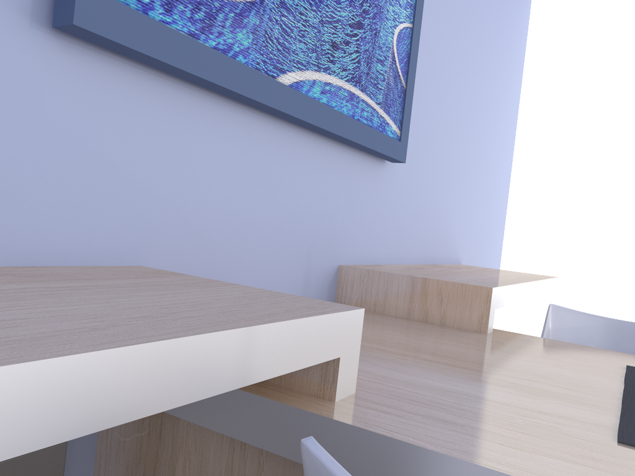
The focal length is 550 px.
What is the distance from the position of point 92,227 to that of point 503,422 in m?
0.70

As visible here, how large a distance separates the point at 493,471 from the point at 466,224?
2.32 metres

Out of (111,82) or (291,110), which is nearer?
(111,82)

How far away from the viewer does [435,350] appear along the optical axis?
1149 mm

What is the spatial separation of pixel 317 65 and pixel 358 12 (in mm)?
262

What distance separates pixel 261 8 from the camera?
1125 millimetres

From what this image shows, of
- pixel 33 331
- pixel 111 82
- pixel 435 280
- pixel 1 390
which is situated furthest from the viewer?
pixel 435 280

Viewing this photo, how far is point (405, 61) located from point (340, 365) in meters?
1.29

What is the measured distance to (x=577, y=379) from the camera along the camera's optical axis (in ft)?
3.38

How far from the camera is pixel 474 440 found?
0.65 metres

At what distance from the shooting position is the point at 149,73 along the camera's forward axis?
3.23 ft

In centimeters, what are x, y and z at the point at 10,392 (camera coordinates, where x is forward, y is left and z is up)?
(35, 19, -10)

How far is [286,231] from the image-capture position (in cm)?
141

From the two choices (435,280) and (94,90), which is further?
(435,280)

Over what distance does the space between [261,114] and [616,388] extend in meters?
0.91

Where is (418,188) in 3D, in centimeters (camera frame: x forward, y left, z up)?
(217, -40, 19)

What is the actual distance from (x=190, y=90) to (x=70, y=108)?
269 mm

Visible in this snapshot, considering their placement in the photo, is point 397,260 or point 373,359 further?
point 397,260

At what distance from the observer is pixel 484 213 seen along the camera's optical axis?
3061 millimetres

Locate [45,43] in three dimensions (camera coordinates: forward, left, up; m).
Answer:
(0.82, 0.40, 0.29)

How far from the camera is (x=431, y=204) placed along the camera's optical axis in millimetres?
2321

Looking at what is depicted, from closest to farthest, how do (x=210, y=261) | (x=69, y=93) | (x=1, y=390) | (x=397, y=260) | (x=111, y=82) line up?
(x=1, y=390) < (x=69, y=93) < (x=111, y=82) < (x=210, y=261) < (x=397, y=260)

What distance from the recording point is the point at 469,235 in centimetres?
286
